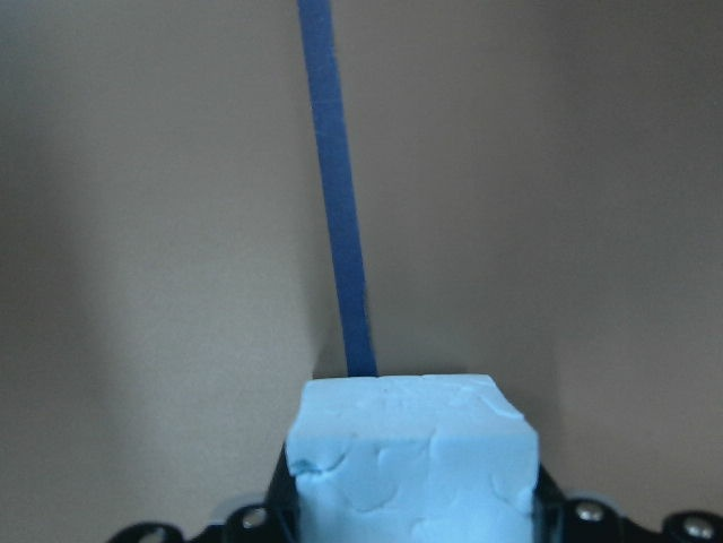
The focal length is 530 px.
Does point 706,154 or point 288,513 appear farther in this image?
point 706,154

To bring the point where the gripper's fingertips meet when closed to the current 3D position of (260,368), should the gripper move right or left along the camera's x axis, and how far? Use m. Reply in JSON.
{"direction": "left", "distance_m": 0.048}

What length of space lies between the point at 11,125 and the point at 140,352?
3.34 inches

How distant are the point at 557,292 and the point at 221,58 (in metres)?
0.133

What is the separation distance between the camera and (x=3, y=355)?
0.182 m

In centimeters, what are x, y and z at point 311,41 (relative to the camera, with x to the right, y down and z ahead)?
(-1.6, -7.2, 16.5)

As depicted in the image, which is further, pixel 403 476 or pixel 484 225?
pixel 484 225

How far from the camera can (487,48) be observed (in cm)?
16.5

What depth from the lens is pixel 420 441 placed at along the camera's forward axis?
0.396 feet

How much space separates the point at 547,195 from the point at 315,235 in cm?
7.7

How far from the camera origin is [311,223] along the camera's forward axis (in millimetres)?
174

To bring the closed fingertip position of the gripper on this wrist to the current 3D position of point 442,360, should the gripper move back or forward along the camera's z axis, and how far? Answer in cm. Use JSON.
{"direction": "forward", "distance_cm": 2.1}

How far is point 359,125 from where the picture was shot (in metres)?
0.169

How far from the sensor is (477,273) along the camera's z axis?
0.577ft

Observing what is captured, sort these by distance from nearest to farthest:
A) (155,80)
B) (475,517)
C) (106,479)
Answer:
(475,517)
(155,80)
(106,479)

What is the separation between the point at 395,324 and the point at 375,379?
0.020 meters

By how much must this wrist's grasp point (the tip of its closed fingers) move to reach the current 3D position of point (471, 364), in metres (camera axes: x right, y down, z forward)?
(0.025, -0.026, 0.021)

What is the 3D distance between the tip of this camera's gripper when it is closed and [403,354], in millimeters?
36

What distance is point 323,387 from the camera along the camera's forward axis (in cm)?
16.4

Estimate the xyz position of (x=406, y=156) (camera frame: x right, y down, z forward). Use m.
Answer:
(0.014, -0.037, 0.170)

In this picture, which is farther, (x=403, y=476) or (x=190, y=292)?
(x=190, y=292)

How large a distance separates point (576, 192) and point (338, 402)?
0.102 meters

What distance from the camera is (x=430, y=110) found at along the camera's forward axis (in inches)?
6.60

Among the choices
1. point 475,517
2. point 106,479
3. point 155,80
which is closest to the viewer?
point 475,517

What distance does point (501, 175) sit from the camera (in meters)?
0.171

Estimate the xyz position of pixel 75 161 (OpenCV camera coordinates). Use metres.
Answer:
(-0.094, -0.036, 0.171)

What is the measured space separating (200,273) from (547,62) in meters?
0.131
